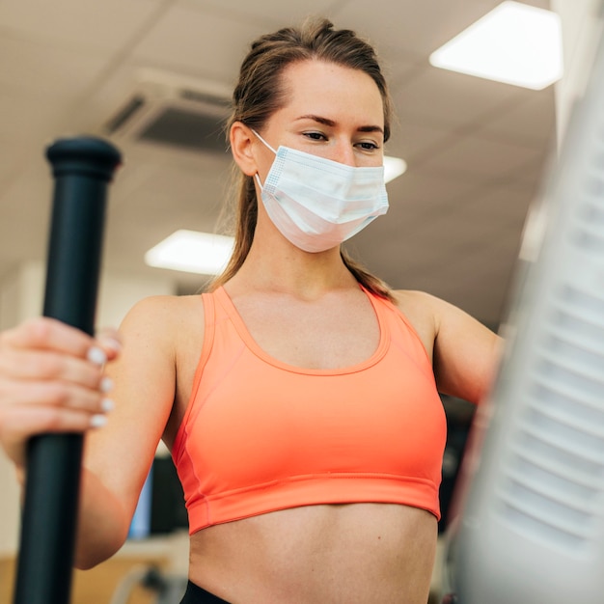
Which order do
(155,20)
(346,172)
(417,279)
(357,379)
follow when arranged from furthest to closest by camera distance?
(417,279)
(155,20)
(346,172)
(357,379)

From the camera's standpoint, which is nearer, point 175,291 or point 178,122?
point 178,122

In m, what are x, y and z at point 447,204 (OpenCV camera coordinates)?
(0.85, -0.57, 5.27)

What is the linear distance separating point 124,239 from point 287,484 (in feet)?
17.1

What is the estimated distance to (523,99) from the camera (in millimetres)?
3887

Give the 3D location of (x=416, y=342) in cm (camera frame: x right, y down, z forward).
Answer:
(15, 5, 118)

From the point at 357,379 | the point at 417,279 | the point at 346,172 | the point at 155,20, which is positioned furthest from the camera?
the point at 417,279

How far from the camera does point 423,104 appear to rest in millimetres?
3961

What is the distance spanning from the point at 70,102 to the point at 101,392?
12.4ft

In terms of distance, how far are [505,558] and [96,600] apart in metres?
5.74

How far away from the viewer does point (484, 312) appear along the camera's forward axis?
8.03 metres

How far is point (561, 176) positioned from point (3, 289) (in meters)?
7.68

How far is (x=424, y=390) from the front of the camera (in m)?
1.12

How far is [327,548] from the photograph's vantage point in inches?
40.3

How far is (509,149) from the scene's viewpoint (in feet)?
14.5

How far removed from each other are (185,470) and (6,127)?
358 cm

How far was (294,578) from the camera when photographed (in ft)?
3.32

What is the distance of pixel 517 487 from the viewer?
292mm

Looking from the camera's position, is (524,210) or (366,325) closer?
(366,325)

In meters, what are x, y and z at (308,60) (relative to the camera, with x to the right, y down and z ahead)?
(0.01, -0.35, 1.30)

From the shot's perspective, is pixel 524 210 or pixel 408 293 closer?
pixel 408 293

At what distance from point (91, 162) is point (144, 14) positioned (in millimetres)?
3096

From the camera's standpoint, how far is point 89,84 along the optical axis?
383 cm
